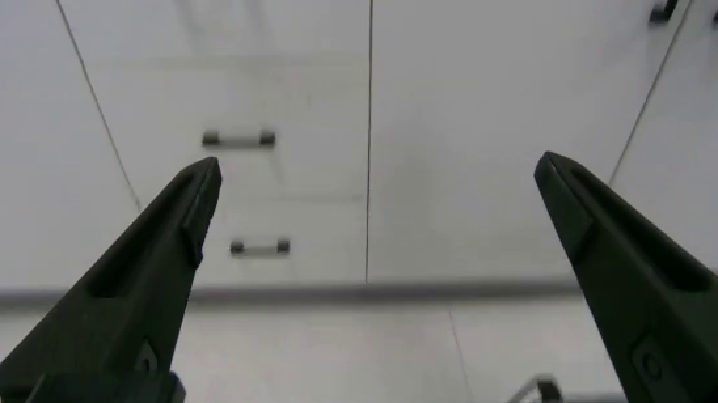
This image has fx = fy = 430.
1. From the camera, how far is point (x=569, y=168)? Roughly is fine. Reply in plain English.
The depth is 118 millimeters.
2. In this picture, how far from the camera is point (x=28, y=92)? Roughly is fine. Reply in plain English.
Point (x=28, y=92) sits about 561 millimeters away.
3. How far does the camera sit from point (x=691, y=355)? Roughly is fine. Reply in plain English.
Roughly 73 millimeters from the viewpoint.
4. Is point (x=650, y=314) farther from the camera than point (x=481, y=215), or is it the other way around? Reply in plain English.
Point (x=481, y=215), I'd say.
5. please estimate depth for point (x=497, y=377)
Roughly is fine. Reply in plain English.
Around 786 millimeters.
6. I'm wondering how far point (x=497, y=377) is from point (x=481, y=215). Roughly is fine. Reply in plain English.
They're about 307 millimeters apart.
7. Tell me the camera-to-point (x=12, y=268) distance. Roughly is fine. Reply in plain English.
I'd say 753 millimeters.
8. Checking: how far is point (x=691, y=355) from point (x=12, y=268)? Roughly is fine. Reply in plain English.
Somewhere around 970 millimeters.
